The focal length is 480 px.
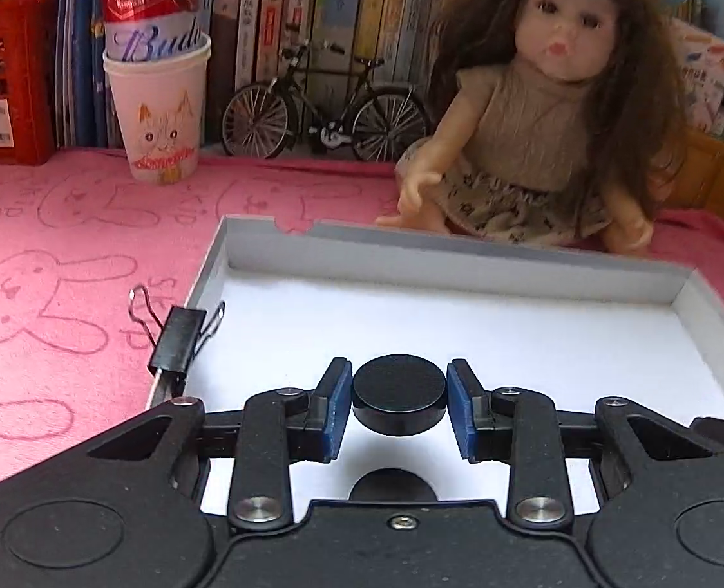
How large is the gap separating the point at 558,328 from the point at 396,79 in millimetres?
240

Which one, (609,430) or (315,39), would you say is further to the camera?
(315,39)

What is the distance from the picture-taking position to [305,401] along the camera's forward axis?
110 mm

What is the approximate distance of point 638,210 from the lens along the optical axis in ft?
0.962

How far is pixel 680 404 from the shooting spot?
221 mm

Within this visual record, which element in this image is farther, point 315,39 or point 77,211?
point 315,39

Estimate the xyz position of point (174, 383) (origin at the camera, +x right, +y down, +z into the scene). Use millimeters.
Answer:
(-72, 35, 174)

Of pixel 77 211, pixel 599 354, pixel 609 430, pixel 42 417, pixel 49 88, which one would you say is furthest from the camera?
pixel 49 88

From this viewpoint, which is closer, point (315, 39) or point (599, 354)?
point (599, 354)

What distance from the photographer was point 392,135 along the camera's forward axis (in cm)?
37.4

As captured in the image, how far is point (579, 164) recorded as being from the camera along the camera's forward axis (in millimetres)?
298

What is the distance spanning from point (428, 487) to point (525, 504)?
112mm

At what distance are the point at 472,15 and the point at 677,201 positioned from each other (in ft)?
0.976

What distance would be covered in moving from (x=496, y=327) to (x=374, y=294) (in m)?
0.069

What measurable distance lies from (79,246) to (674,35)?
496 mm

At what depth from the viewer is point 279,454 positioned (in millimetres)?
80

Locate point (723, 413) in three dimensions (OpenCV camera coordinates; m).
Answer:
(0.208, 0.076, 0.217)

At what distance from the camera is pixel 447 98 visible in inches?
12.77

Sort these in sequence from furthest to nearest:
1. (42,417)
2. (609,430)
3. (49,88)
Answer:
(49,88), (42,417), (609,430)

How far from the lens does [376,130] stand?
0.373m

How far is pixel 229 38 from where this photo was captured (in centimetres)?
34.0

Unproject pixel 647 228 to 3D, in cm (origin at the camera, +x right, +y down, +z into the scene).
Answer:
(19.3, -4.2, 28.3)

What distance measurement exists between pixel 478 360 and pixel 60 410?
0.658 feet
